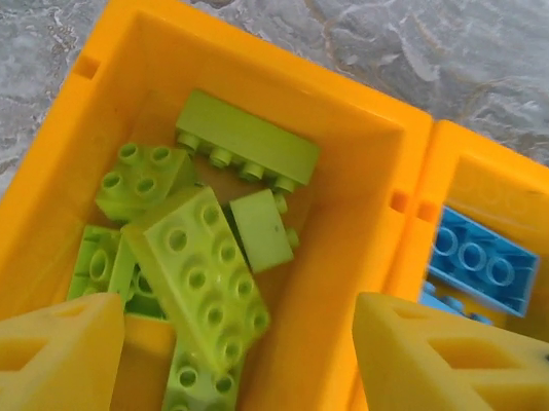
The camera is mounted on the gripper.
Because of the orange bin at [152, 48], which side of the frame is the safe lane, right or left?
right

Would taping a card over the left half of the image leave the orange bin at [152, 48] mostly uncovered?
no

